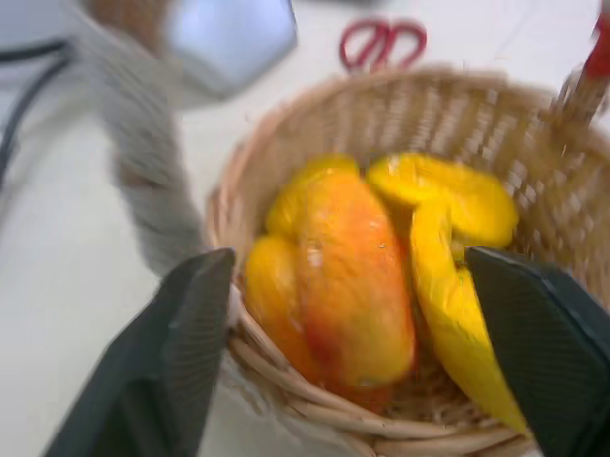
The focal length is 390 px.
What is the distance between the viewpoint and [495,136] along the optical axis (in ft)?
0.752

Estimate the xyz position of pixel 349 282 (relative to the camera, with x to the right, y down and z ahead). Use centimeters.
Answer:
(1.8, 2.2, 15.8)

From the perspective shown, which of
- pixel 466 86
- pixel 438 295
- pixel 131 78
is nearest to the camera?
pixel 131 78

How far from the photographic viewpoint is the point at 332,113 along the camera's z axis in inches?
9.89

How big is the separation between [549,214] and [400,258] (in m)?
0.099

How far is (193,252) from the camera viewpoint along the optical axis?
0.115 metres

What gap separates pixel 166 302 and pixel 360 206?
5.12 inches

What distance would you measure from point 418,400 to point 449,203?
0.112 meters

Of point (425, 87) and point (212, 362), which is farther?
point (425, 87)

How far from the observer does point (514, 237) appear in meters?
0.238

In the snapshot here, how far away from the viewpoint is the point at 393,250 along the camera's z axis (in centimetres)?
17.6

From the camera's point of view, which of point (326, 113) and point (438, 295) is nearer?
point (438, 295)

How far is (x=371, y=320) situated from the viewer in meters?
0.152

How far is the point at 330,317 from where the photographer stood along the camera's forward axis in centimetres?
15.5

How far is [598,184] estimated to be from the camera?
7.38 inches

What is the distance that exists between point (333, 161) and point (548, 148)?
0.128 m

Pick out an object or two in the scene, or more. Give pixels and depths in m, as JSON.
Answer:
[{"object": "orange-yellow mango", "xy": [351, 280], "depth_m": 0.159}]

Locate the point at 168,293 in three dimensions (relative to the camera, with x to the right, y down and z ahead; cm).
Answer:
(-2.5, 1.2, 7.2)
